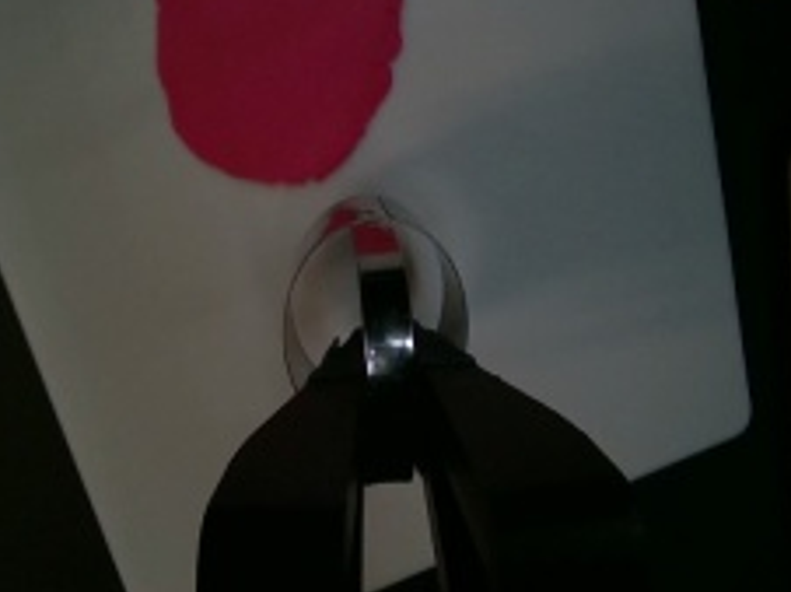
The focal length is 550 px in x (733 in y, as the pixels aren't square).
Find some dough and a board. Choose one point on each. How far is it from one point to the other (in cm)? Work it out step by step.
Dough: pixel (274, 1), depth ≈ 18.3 cm
Board: pixel (575, 159), depth ≈ 20.1 cm
Offset in the image plane ≈ 11.4 cm
Depth offset = 20.1 - 18.3 = 1.8 cm
Total distance = sqrt(offset in the image plane^2 + depth offset^2) = sqrt(11.4^2 + 1.8^2) = 11.5 cm
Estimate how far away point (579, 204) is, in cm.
20.4
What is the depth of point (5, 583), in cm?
21.8
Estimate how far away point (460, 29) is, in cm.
18.9
